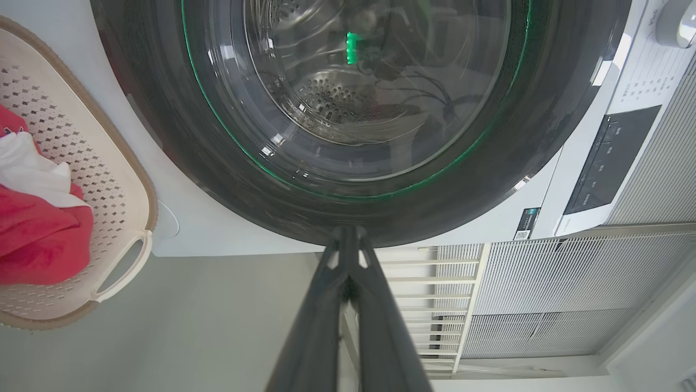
The camera depth at pixel (253, 60) is 32cm.
The distance between the lens and pixel (64, 320) is 27cm.
From the viewpoint of this photo, pixel (543, 155) is 29cm away.
In this image, the depth of pixel (519, 132) is roughly 29cm.
The distance between the camera and pixel (70, 265) comes out to 30cm.
